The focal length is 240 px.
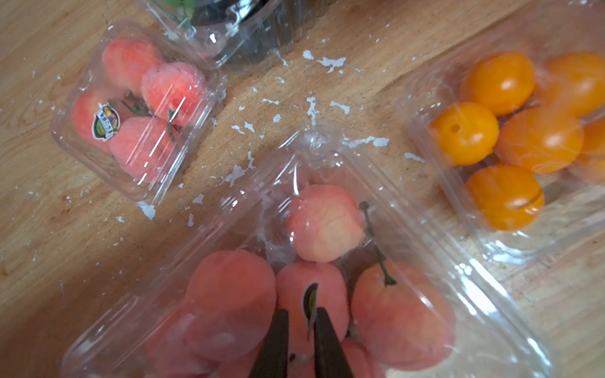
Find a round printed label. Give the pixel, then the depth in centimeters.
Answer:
(104, 122), 15.6 centimeters

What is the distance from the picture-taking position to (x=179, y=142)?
6.39 inches

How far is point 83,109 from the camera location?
0.526ft

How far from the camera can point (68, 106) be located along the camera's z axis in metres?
0.207

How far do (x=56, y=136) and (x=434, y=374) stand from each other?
33.4 centimetres

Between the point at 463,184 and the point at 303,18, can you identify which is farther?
the point at 303,18

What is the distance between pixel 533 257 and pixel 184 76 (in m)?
0.237

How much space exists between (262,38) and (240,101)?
46mm

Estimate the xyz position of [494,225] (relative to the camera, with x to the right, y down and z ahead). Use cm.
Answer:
(11.2, 2.0, 14.0)

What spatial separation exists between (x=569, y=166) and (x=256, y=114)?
0.196 m

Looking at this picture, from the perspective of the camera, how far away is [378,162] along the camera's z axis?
0.521 feet

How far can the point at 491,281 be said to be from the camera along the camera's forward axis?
0.140 meters

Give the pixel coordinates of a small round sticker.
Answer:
(309, 300)

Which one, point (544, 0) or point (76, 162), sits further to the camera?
point (76, 162)

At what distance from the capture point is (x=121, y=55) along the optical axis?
17.0cm

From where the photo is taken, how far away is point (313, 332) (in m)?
0.094

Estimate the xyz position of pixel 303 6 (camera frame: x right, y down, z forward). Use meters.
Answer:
(0.001, -0.117, 0.161)

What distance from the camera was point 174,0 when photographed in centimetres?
14.9
